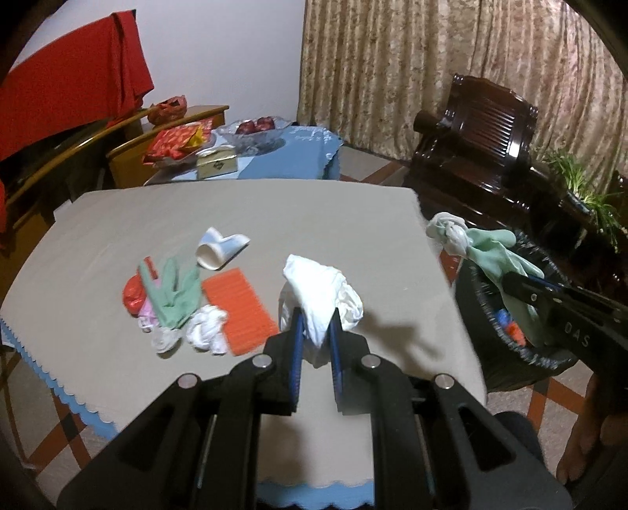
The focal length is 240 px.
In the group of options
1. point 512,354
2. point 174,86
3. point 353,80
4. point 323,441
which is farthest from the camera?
point 353,80

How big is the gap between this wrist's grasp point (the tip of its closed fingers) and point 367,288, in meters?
0.242

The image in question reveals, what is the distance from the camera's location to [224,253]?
1.198 feet

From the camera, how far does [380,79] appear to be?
65.96 inches

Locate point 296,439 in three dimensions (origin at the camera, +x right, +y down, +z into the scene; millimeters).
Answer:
(-21, 196, 206)

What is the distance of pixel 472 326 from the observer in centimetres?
31.3

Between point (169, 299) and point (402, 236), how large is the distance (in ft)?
1.386

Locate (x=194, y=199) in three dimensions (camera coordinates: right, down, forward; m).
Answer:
(-0.306, -0.147, 0.538)

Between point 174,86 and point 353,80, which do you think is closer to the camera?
point 174,86

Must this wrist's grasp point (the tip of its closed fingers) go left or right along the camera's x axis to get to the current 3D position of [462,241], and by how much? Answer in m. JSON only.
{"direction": "right", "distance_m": 0.118}

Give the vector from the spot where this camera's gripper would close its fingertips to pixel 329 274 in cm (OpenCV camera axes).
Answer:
(0.7, -2.6, -0.4)

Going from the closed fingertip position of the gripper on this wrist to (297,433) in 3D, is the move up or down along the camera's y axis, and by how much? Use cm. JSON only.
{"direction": "down", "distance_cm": 15.6}

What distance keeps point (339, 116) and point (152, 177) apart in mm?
2021

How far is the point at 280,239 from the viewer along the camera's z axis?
0.434m

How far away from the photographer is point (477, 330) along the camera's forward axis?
11.95 inches

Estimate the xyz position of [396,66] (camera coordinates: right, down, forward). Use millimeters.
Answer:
(695, -1659, 1512)

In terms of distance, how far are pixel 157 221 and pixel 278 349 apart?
1.789ft

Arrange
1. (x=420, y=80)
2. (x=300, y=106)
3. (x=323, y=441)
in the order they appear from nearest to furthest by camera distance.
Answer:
(x=323, y=441) → (x=420, y=80) → (x=300, y=106)

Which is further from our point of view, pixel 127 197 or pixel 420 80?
pixel 420 80

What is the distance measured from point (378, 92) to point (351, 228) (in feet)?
6.582

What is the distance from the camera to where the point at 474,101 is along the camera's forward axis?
119.0 centimetres

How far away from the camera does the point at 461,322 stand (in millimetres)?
314

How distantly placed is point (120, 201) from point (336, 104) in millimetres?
2183

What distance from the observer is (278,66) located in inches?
70.42

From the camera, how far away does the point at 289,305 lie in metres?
0.120

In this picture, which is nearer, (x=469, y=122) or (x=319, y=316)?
(x=319, y=316)

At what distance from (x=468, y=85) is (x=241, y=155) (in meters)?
1.690
